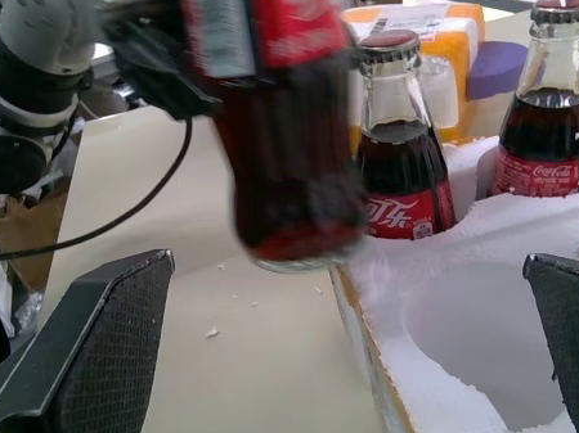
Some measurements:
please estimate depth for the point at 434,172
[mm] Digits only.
246
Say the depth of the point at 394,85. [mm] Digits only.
235
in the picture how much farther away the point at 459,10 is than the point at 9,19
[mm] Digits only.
226
